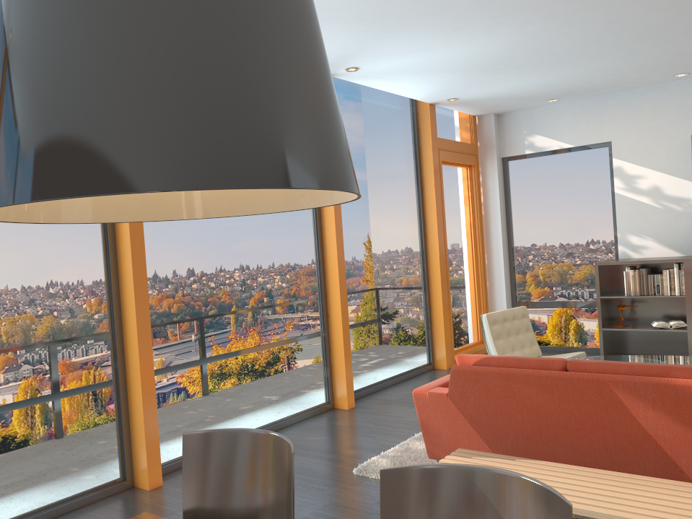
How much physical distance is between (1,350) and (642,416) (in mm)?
3512

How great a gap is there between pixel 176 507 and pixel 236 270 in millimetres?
1937

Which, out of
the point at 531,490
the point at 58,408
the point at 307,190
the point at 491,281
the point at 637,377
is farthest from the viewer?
the point at 491,281

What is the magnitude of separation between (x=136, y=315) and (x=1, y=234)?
0.95m

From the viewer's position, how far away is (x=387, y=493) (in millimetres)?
1591

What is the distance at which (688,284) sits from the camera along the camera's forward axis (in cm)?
668

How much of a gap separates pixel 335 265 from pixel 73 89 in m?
5.29

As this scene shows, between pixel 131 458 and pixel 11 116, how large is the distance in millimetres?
4022

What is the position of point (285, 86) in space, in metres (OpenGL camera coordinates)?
(-0.08, 0.22, -0.82)

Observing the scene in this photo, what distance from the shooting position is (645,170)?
7.49 meters

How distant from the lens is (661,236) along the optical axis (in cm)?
743

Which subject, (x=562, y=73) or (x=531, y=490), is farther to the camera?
(x=562, y=73)

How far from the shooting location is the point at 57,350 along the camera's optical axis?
400 centimetres

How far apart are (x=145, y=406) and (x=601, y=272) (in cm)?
529

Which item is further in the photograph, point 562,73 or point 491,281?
point 491,281

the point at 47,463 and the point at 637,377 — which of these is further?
the point at 47,463

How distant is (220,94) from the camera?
30.1 inches

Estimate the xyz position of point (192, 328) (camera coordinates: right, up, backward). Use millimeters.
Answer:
(-1166, -520, -4847)

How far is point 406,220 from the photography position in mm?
7379

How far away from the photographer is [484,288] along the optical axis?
335 inches

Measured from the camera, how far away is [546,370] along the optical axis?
11.1 ft

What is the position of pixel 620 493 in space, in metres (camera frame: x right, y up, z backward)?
(1.21, -1.03, -2.83)

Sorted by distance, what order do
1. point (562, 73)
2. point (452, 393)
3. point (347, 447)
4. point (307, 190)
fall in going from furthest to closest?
point (562, 73) → point (347, 447) → point (452, 393) → point (307, 190)
